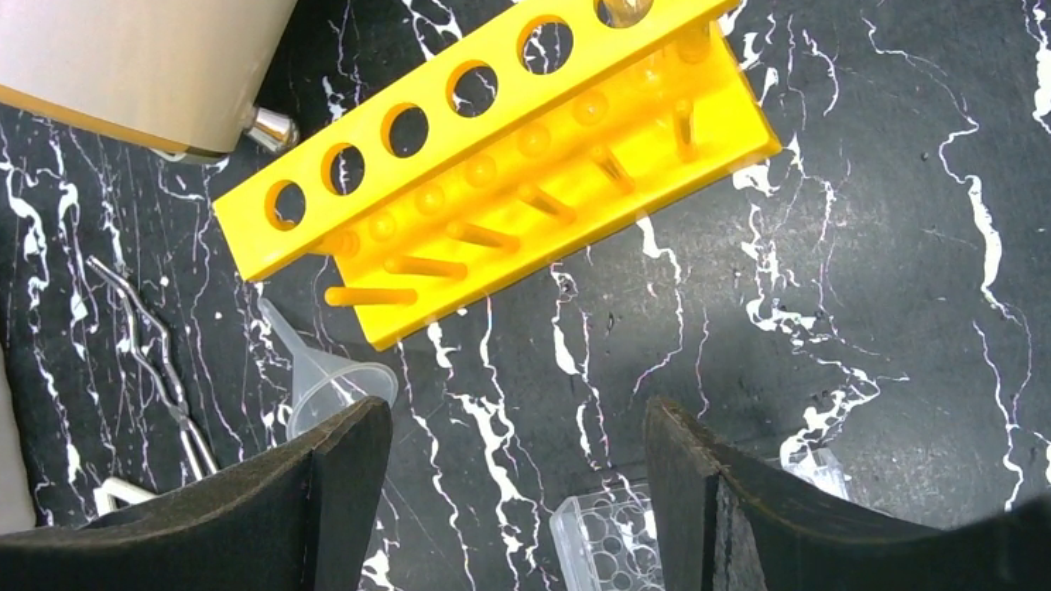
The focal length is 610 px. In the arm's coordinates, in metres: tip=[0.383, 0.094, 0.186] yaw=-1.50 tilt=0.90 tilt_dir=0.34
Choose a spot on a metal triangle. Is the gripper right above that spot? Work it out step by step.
Metal triangle: at (115, 491)
Where the gripper would land: (633, 365)
Offset right in the picture ≈ -0.347 m
Offset up in the picture ≈ -0.088 m
Picture right, in the arm's axes = (cos(yaw), sin(yaw)) = (cos(-1.50), sin(-1.50)) = (0.071, -0.997)
Picture up, in the arm's axes = (-sin(yaw), cos(yaw)) = (0.997, 0.071)
Move = offset right · picture right + offset up · picture up = -0.347 · (0.071, -0.997) + (-0.088) · (0.997, 0.071) = (-0.112, 0.340) m
Target = tip + move = (0.383, 0.094) + (-0.112, 0.340) = (0.271, 0.434) m
Distance to move = √((-0.112)² + 0.340²) = 0.358 m
Lined up (within 0.02 m)? 0.358 ≥ 0.02, so no
